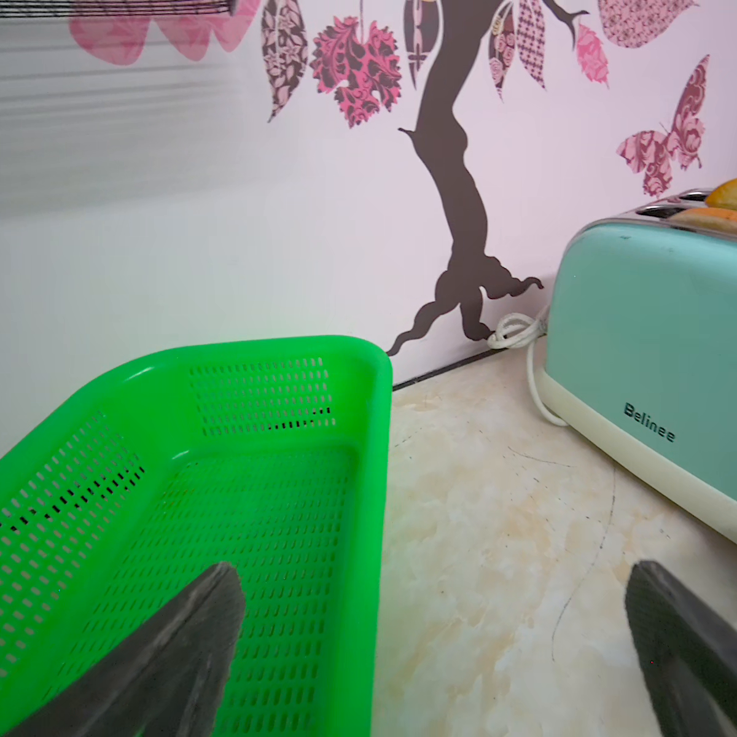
Input: Approach-axis distance from fingertips to the green basket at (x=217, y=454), please. (in cm) Digits only.
Output: 25.3
Input: The gripper must shift which way to line up with the green basket, left or right?
Output: left
